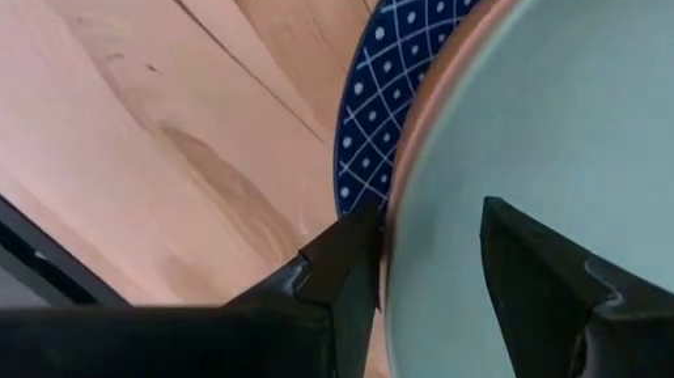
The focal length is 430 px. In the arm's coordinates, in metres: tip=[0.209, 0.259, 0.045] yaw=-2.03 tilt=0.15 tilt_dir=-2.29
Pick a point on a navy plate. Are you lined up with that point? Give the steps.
Navy plate: pixel (397, 80)
Spot straight below the gripper: (433, 211)
Gap right in the image: about -0.005 m
Gap up in the image: about 0.029 m
Image right, in the arm's axes = (cos(yaw), sin(yaw)) = (cos(-2.03), sin(-2.03)) = (-0.443, -0.896)
Image up, in the arm's axes = (-sin(yaw), cos(yaw)) = (0.896, -0.443)
Move = gap right * image right + gap up * image up = -0.005 * (-0.443, -0.896) + 0.029 * (0.896, -0.443) = (0.028, -0.008) m
New position = tip + move = (0.209, 0.259) + (0.028, -0.008) = (0.237, 0.251) m
Distance to move = sqrt(0.028^2 + (-0.008)^2) = 0.029 m
Lined up (within 0.02 m)? 0.029 >= 0.02, so no
